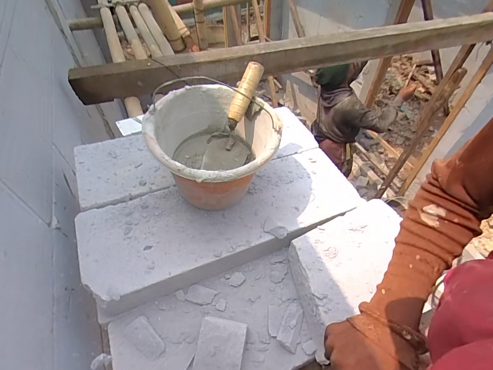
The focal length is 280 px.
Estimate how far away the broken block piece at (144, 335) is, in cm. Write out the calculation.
Opposite edges: (131, 322), (161, 354)
Physical span ≈ 7.5 cm
Apparent span = sqrt((161 - 131)^2 + (354 - 322)^2) = 44 px
Depth = focal length * physical span / apparent span = 280 * 7.5 / 44 = 47.7 cm
